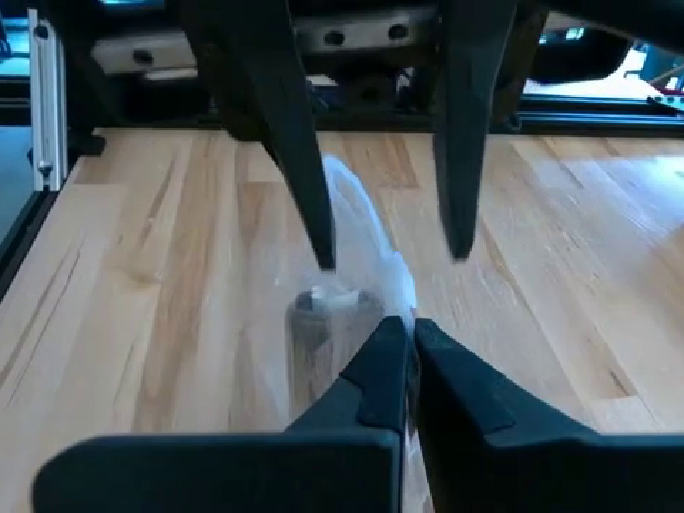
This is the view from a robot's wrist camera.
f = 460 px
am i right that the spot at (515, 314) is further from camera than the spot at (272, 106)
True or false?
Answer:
true
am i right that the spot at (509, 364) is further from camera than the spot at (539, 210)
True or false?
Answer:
false
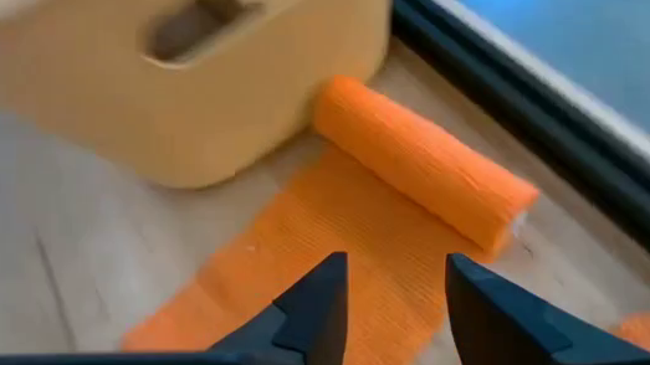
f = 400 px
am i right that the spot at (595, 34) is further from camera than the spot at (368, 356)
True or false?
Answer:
true
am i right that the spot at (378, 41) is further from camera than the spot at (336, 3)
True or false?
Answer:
true
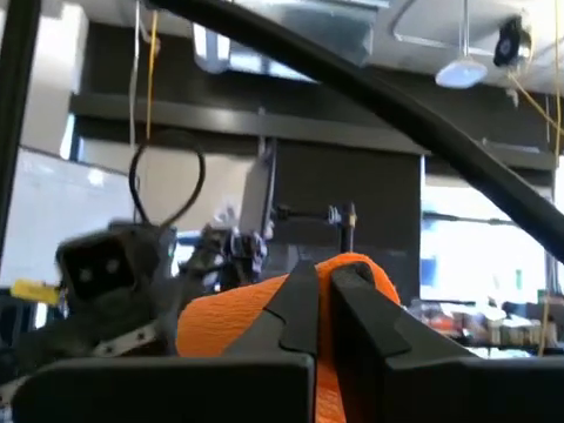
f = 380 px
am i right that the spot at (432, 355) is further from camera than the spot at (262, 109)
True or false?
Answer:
false
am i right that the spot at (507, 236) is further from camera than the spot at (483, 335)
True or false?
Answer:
true
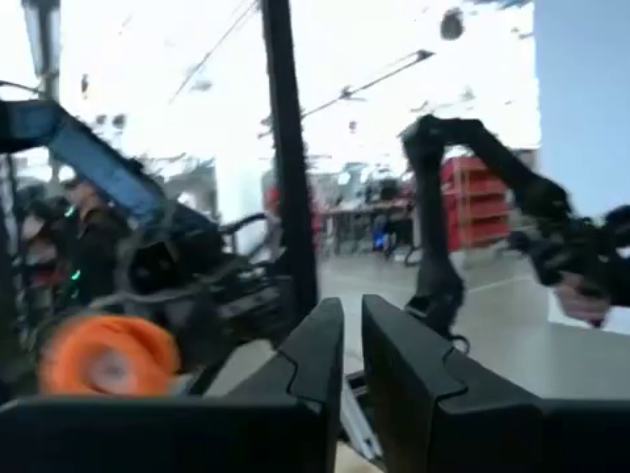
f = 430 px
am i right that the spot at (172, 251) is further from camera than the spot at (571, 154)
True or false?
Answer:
false
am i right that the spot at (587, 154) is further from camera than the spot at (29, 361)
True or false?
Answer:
true
